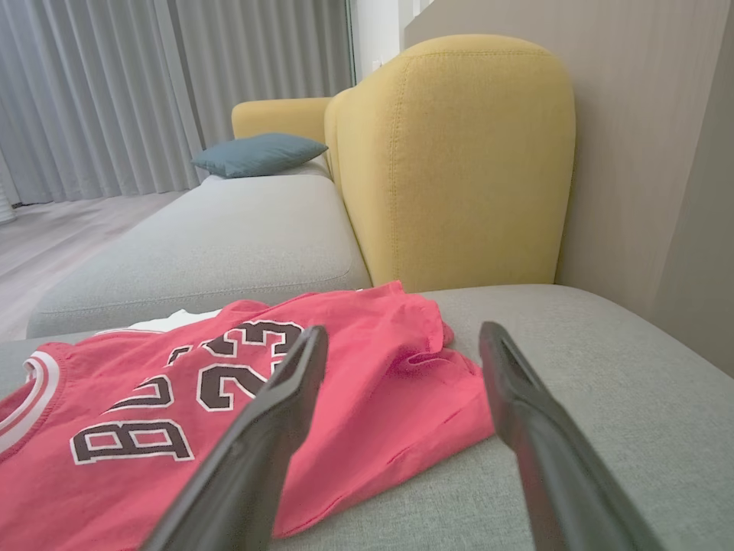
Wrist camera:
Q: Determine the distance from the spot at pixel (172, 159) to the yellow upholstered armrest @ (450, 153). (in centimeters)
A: 358.8
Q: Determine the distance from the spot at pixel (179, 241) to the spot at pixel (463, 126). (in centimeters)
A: 57.1
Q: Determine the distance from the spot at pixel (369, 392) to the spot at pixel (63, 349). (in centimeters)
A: 29.0
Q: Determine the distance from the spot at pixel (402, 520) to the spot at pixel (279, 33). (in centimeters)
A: 382.2
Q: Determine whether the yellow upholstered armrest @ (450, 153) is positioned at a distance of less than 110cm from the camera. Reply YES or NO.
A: YES
